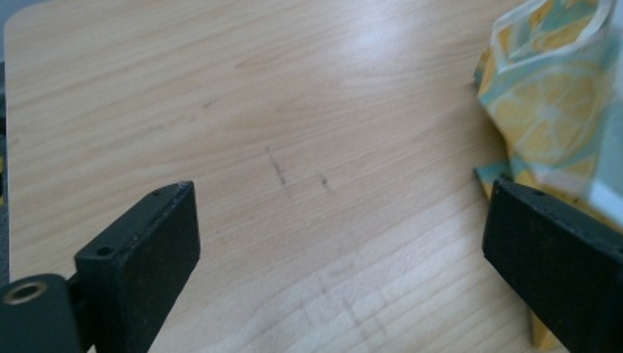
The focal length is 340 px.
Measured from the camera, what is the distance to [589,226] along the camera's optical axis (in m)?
0.07

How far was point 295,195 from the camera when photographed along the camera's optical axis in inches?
7.41

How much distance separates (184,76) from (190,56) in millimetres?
22

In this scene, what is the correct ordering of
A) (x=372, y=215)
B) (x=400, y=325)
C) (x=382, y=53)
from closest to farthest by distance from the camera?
(x=400, y=325) → (x=372, y=215) → (x=382, y=53)

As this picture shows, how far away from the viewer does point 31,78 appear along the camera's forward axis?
0.25 meters

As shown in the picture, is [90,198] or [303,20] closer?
[90,198]

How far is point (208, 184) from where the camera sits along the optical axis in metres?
0.20

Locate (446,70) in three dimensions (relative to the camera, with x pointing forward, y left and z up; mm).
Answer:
(233, -93, 73)

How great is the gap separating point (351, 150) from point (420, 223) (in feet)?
0.19

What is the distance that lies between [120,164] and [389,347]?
183 millimetres

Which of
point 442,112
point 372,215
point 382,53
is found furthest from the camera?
point 382,53

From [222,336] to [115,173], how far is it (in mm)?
120

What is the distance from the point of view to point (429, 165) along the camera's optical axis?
7.62 inches

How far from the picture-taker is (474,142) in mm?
200

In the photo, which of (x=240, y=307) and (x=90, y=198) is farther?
(x=90, y=198)

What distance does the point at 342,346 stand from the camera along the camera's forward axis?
0.15m

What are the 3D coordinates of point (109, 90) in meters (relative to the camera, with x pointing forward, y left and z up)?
(0.241, 0.147, 0.062)

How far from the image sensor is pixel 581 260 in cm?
6.8

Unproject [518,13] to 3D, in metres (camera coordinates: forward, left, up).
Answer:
(0.191, -0.116, 0.092)

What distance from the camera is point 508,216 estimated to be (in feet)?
0.28

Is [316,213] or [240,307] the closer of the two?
[240,307]

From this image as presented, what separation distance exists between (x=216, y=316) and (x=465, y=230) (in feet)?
0.42

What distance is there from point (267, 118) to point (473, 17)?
0.18 meters
